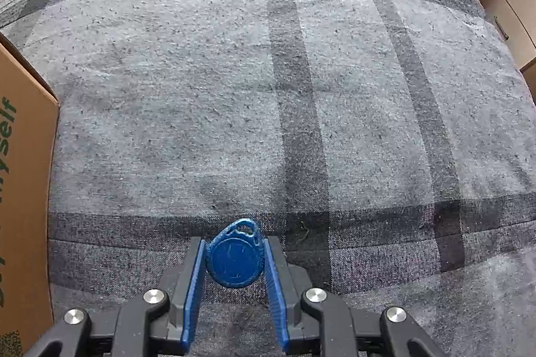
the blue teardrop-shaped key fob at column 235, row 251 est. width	2.9 cm
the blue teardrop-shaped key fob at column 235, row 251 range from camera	11.6 cm
